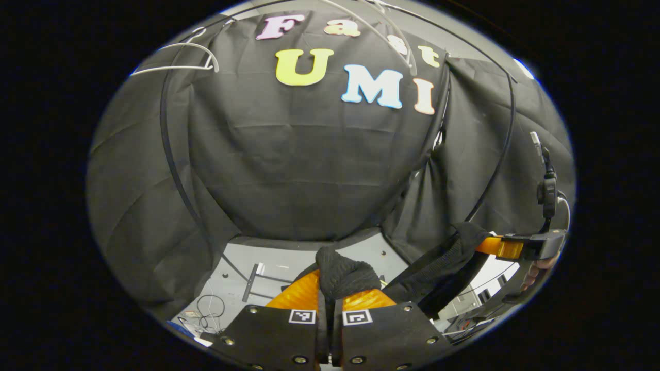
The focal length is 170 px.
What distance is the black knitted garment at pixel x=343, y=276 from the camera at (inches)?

4.3 inches

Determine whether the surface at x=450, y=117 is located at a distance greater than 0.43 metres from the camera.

Yep

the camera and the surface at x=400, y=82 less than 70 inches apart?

Yep

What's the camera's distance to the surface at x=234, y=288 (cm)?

71.3 centimetres

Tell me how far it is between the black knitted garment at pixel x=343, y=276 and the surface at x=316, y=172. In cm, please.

80.2 centimetres

